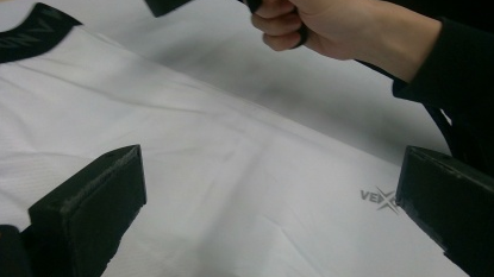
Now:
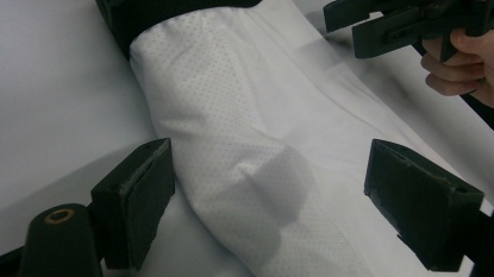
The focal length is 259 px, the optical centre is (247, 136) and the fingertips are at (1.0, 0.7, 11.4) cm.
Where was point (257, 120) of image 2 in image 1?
[21, 145]
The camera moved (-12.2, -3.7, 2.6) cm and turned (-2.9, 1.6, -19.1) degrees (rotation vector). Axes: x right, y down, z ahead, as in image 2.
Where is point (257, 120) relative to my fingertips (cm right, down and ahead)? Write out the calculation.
Match in image 1: (21, 145)
Lens distortion: small
Corrected for the turn = (21, 145) rotated by (2.9, -1.6, 19.1) degrees = (18, 54)
Disparity in x = 18 - 257 = -239 px
Pixels from centre = 18 - 247 = -229 px
Depth = (focal length * move right - pixels from centre * move ahead) / disparity = (259 * (-12.2) - (-229) * 2.6) / (-239) = (-3159.8 - (-595.4)) / (-239) = -2564.4 / (-239) = 10.7 cm
Right of the camera = (x - centre x) * depth / focal length = (257 - 247) * 10.7 / 259 = 0.4 cm
Down from the camera = (y - centre y) * depth / focal length = (120 - 136) * 10.7 / 259 = -0.7 cm
Offset = (right, down, depth) - fingertips = (0.4, -0.7, 10.7) - (1.0, 0.7, 11.4) = (-0.6, -1.4, -0.7) cm
Between the fingers? maybe
